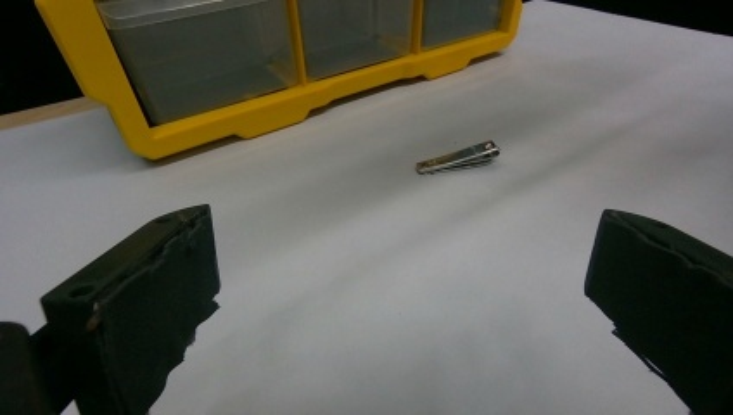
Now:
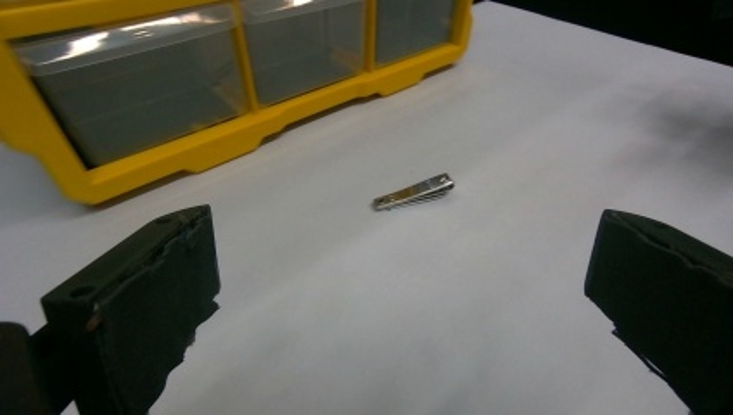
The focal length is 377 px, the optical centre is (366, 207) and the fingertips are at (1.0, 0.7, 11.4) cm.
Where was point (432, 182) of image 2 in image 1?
[477, 148]
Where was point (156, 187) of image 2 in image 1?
[209, 149]
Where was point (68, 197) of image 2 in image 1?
[131, 151]
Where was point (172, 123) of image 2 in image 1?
[227, 89]
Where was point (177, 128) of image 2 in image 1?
[231, 97]
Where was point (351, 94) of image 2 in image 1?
[397, 74]
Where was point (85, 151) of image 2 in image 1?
[149, 109]
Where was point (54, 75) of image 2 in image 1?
[128, 29]
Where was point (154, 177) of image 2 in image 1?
[209, 138]
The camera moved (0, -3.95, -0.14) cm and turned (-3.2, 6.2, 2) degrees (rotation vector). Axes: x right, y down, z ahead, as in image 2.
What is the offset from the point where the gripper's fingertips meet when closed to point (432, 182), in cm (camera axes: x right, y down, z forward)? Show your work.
In image 1: (477, 148)
Lens distortion: small
With the camera's turn undone = (477, 148) rotated by (3.2, -6.2, -2) degrees = (432, 125)
Shift in y = 125 - 182 = -57 px
Pixels from centre = 125 - 207 = -82 px
Depth = (focal length * move down - pixels from centre * move ahead) / shift = (377 * (-3.95) - (-82) * (-0.14)) / (-57) = (-1489.15 - 11.48) / (-57) = -1500.63 / (-57) = 26.3 cm
Right of the camera = (x - centre x) * depth / focal length = (432 - 366) * 26.3 / 377 = 4.6 cm
Down from the camera = (y - centre y) * depth / focal length = (182 - 207) * 26.3 / 377 = -1.7 cm
From the fingertips = (right, down, depth) - fingertips = (4.6, -1.7, 26.3) - (1.0, 0.7, 11.4) = (3.6, -2.4, 14.9) cm
Between the fingers? no
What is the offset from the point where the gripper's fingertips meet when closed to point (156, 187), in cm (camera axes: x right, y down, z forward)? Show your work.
In image 1: (209, 149)
Lens distortion: small
With the camera's turn undone = (209, 149) rotated by (3.2, -6.2, -2) degrees = (154, 130)
Shift in y = 130 - 187 = -57 px
Pixels from centre = 130 - 207 = -77 px
Depth = (focal length * move down - pixels from centre * move ahead) / shift = (377 * (-3.95) - (-77) * (-0.14)) / (-57) = (-1489.15 - 10.78) / (-57) = -1499.93 / (-57) = 26.3 cm
Right of the camera ~ -14.8 cm
Down from the camera ~ -1.4 cm
From the fingertips = (right, down, depth) - fingertips = (-14.8, -1.4, 26.3) - (1.0, 0.7, 11.4) = (-15.8, -2.1, 14.9) cm
Between the fingers? no
